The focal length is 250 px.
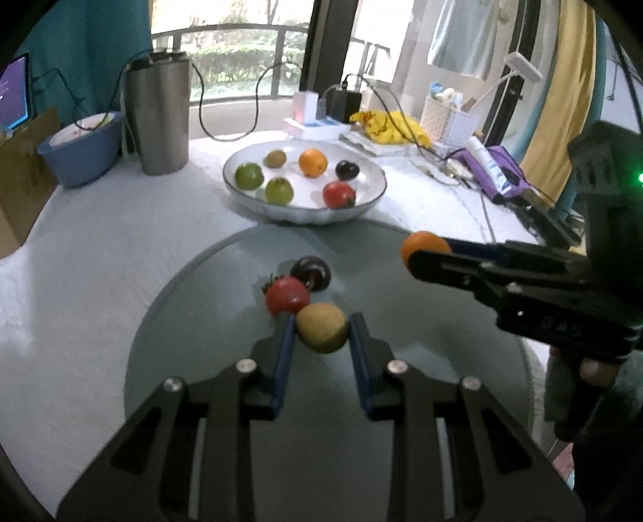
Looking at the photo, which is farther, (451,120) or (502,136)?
(502,136)

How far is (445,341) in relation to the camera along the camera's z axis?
0.161 metres

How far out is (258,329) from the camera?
15.1 cm

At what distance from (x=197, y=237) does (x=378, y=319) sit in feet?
0.539

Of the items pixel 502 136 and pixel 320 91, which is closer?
pixel 320 91

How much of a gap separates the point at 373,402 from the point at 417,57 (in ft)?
2.914

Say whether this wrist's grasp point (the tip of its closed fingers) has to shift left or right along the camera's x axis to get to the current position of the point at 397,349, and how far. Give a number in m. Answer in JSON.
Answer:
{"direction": "right", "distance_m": 0.053}

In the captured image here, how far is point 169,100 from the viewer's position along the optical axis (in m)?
0.203

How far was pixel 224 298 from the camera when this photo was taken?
161mm

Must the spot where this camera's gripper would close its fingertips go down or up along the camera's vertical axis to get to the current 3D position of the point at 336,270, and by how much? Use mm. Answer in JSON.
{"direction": "up", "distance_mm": 25}

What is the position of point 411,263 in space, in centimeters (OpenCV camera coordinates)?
(5.5, 0.3, 13.9)

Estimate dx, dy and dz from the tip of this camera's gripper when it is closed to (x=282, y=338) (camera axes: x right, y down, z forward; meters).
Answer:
(-0.015, -0.002, -0.033)

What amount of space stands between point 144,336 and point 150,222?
126 mm

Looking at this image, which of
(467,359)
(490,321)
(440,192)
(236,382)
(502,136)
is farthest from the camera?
(502,136)

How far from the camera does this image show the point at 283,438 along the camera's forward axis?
0.348ft

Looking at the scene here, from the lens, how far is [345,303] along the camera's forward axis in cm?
17.4

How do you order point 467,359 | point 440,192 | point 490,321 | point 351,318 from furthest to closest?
1. point 440,192
2. point 490,321
3. point 467,359
4. point 351,318

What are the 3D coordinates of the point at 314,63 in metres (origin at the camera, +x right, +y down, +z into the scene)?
(-0.010, -0.402, 0.391)

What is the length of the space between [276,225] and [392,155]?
0.919 ft

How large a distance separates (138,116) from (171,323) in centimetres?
24.6

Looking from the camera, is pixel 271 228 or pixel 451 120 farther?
pixel 451 120

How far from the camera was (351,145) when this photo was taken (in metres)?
0.398

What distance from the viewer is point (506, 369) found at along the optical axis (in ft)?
0.479

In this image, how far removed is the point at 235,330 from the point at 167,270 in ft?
0.260

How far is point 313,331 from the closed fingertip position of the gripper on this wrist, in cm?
1.8

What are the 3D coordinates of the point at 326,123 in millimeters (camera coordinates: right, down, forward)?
(13, -241, 394)

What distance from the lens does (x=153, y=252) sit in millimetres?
177
